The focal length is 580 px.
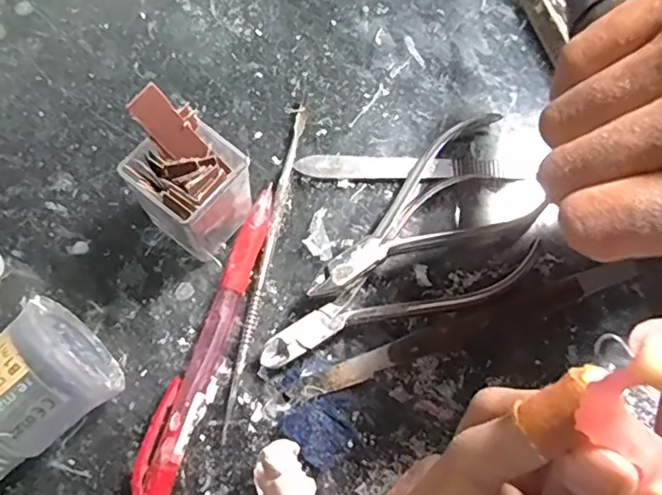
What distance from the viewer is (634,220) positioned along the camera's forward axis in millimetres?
142

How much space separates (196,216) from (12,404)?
0.276ft

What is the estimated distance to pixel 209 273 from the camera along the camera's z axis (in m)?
0.242

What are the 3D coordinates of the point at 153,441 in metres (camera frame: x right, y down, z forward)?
(-0.066, 0.073, 0.216)

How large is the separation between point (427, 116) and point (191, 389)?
0.526ft

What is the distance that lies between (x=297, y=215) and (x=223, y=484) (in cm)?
11.2

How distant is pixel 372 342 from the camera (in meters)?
0.238

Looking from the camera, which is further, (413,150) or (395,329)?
(413,150)

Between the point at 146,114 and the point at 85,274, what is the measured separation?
8.5 centimetres

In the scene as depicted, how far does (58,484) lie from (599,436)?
0.618 feet

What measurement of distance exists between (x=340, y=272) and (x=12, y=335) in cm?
11.6

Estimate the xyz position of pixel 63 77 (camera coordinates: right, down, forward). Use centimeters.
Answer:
(-12.7, -8.1, 27.1)

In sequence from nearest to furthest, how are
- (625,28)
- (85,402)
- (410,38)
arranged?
(625,28) < (85,402) < (410,38)

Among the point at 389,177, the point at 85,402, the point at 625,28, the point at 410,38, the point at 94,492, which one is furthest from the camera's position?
the point at 410,38

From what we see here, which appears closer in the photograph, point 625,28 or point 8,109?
point 625,28

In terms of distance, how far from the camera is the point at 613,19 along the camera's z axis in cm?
15.6

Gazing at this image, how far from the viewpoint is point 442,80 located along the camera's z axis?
0.909 ft

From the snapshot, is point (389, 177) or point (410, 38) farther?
point (410, 38)

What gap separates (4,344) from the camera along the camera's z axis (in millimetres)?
191

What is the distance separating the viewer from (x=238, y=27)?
282 mm

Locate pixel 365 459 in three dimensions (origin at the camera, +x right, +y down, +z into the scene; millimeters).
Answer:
(13, 81, 222)

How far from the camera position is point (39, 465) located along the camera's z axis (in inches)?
8.53

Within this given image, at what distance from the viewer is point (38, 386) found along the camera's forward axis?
0.188m
